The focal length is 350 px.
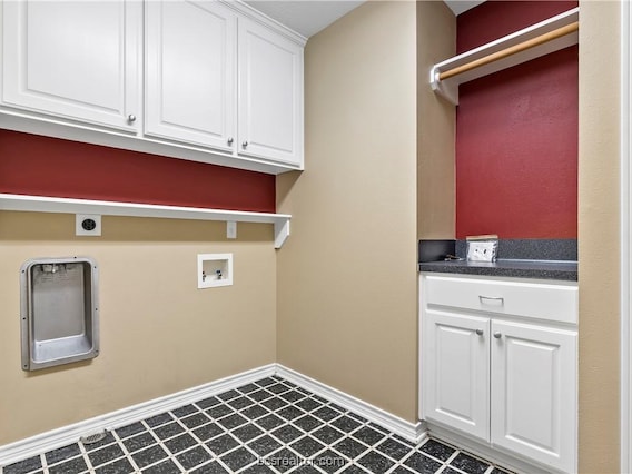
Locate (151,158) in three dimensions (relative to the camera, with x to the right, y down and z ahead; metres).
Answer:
(-0.95, -0.45, 1.99)

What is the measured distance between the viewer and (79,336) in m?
1.79

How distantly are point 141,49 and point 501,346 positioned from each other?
2152 millimetres

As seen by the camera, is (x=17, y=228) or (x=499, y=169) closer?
(x=17, y=228)

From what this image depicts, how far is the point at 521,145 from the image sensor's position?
1.94 meters

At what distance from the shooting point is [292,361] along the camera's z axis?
250cm

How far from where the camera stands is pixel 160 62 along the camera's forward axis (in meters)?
1.72

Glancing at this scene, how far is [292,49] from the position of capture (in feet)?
7.63

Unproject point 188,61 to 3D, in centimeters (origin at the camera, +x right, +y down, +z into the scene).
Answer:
(-67, -92, 182)

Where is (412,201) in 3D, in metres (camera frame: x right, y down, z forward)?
(0.49, -0.18, 1.83)

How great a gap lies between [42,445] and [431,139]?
2.46 m

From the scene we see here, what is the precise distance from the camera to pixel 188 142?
183 cm

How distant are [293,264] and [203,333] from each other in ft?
2.48

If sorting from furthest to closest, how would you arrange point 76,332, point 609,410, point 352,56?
point 352,56 → point 76,332 → point 609,410

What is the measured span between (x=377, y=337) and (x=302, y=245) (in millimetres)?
811

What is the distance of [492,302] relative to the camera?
1592mm

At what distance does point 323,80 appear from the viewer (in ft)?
7.45

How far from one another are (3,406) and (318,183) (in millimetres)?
1977

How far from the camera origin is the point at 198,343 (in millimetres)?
2185

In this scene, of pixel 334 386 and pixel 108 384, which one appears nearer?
pixel 108 384

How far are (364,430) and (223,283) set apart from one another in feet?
3.98

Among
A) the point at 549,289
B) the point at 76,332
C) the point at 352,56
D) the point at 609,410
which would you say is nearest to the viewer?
the point at 609,410
